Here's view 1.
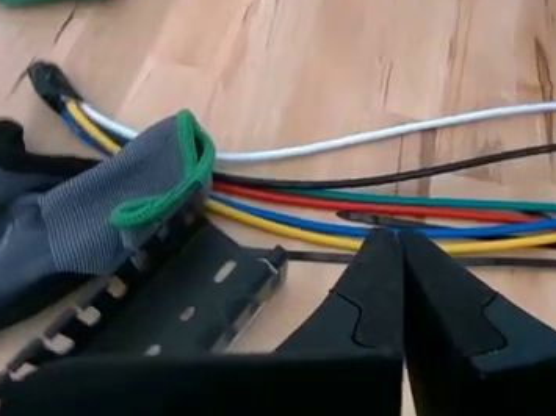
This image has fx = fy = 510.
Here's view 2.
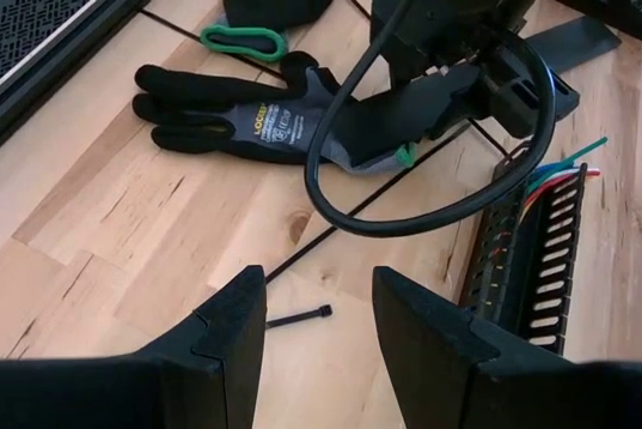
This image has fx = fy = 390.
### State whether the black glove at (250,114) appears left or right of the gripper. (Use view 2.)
left

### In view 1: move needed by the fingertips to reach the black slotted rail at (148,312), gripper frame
left by 10.4 cm, then down by 8.4 cm, then forward by 9.5 cm

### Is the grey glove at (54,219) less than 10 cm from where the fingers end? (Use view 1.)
no

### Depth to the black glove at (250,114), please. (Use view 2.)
31.6 cm

